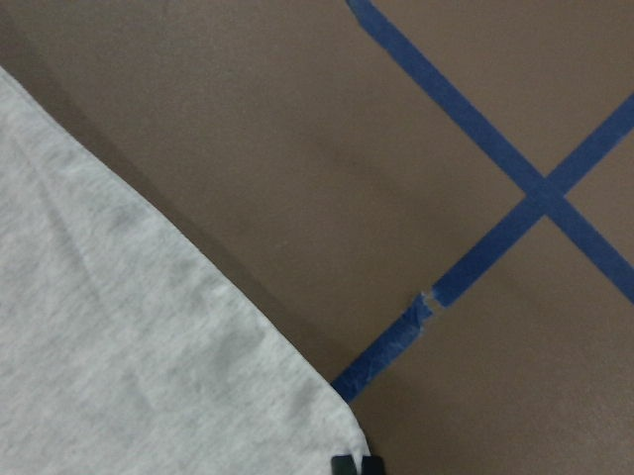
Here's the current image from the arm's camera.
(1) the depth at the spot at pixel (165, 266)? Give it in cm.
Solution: approx. 17.3 cm
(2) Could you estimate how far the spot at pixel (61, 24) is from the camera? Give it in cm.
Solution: approx. 19.1 cm
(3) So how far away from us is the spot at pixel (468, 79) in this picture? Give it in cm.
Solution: approx. 18.6 cm
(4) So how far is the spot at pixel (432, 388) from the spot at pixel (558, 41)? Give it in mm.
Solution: approx. 149 mm
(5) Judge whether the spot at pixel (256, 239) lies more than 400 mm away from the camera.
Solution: no
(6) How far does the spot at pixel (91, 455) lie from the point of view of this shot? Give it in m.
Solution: approx. 0.171 m
